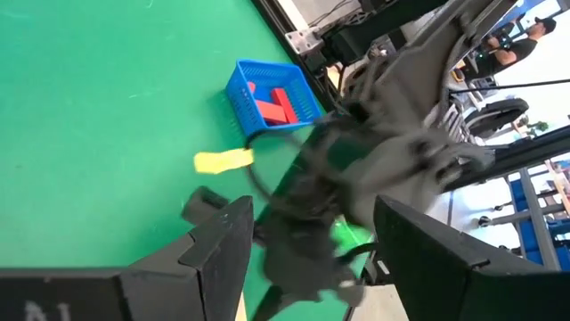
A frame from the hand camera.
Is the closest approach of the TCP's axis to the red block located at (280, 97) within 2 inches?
Yep

